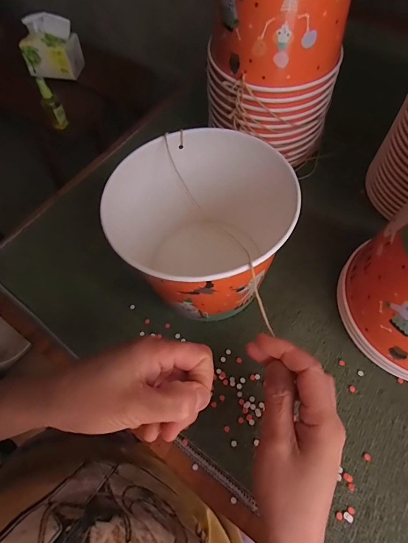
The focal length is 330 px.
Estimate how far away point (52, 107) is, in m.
0.797
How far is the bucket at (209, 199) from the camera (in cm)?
34.3
